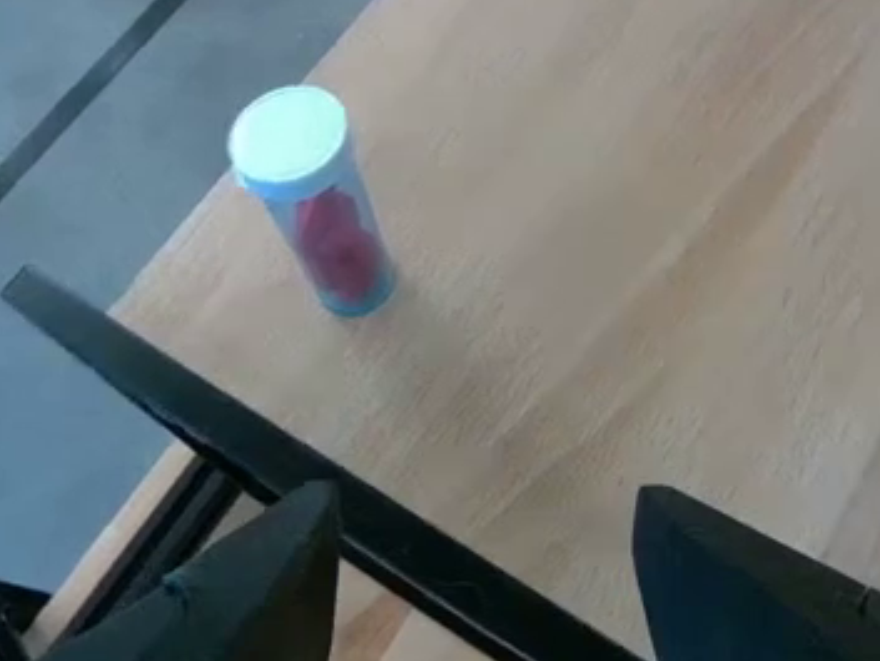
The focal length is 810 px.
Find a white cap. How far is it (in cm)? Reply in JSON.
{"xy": [287, 130], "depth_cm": 17.0}
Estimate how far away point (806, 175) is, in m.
0.215
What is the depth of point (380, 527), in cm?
16.6
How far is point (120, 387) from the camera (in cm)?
19.6
